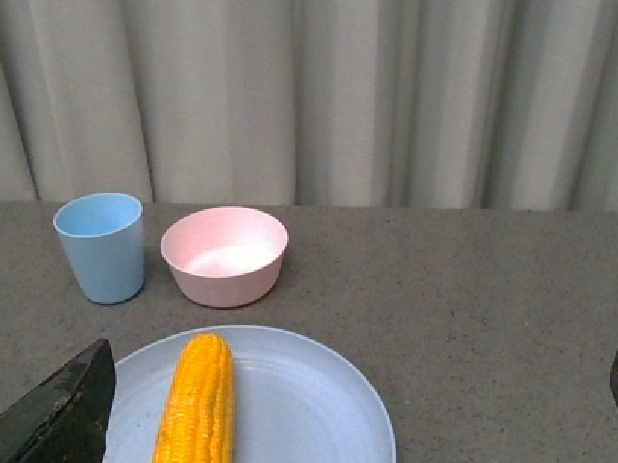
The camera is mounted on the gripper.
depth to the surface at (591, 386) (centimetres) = 47
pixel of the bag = no bag visible
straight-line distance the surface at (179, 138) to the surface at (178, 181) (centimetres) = 6
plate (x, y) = (315, 456)
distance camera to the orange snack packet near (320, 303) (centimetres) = orange snack packet not visible
